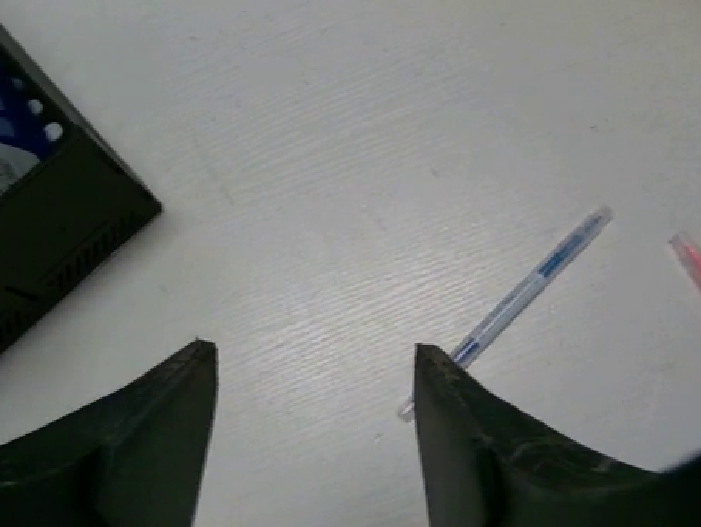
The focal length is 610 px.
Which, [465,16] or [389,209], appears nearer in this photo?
[389,209]

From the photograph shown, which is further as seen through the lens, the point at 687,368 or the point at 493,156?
the point at 493,156

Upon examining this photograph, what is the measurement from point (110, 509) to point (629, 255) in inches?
11.82

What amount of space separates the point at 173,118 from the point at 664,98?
28.5cm

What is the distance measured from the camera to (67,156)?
269 millimetres

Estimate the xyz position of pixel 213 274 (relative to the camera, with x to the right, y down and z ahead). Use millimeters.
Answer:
(-77, 6, 341)

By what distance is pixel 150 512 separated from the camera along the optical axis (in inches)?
3.84

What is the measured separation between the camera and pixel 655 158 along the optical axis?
13.12 inches

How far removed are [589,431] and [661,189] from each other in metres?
0.14

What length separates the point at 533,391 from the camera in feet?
1.00

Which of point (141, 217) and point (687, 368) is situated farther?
point (141, 217)

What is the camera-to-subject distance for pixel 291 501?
301mm

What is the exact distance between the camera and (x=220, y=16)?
0.39 m

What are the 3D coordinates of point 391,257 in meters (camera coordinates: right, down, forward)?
(0.022, -0.003, 0.333)

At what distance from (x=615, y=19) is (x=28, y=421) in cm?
40.6

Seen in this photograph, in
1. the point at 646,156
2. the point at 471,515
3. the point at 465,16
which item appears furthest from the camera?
the point at 465,16

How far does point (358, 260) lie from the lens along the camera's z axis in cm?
33.4

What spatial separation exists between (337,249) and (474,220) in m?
0.08

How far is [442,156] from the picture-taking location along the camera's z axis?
13.66 inches

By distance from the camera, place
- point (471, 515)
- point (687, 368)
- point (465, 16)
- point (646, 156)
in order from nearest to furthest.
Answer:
1. point (471, 515)
2. point (687, 368)
3. point (646, 156)
4. point (465, 16)

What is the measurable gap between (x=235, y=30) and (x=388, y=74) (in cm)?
10.4

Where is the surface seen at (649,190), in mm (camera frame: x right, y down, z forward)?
(160, -39, 328)

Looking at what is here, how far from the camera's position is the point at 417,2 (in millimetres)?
379
